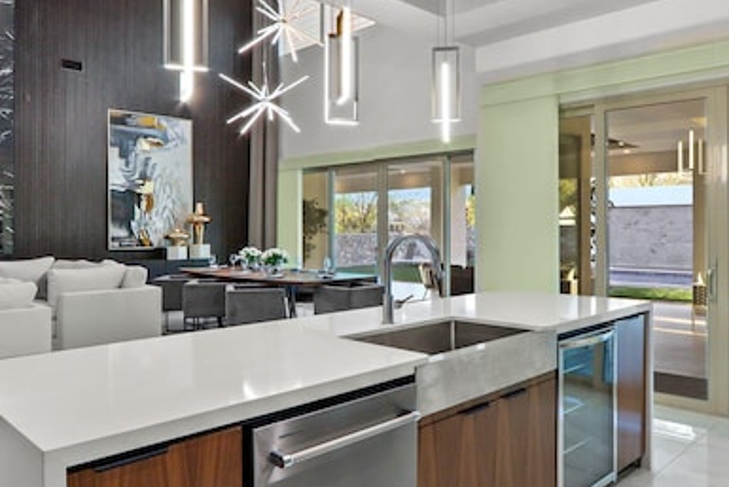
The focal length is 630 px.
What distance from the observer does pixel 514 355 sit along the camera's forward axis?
7.52ft

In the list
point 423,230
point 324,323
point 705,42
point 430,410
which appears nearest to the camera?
point 430,410

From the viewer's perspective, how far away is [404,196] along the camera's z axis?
7.59m

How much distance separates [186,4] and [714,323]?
399 cm

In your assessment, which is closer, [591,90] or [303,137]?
[591,90]

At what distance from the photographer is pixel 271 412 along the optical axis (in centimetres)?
152

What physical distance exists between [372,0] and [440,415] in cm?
283

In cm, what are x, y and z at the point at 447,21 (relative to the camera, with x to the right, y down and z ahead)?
(60, -158, 440)

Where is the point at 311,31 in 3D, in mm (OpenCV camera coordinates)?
(-786, -3201, 9413)

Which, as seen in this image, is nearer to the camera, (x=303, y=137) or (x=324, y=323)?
(x=324, y=323)

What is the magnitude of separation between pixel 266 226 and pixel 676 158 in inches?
241

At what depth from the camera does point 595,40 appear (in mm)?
4394

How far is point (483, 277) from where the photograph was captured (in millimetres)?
5546

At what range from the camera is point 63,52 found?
7940 mm

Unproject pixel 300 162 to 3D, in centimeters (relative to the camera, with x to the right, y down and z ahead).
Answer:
(-89, -115, 888)

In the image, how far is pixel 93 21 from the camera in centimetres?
817

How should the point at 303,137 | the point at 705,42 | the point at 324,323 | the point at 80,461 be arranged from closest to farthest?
1. the point at 80,461
2. the point at 324,323
3. the point at 705,42
4. the point at 303,137

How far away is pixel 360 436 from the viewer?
1.67 metres

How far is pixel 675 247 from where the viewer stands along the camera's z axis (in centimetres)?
457

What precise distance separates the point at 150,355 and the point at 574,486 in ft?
6.09

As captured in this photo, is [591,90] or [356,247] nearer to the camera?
[591,90]

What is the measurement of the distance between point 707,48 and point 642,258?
1576mm

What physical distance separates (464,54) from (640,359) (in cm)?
381
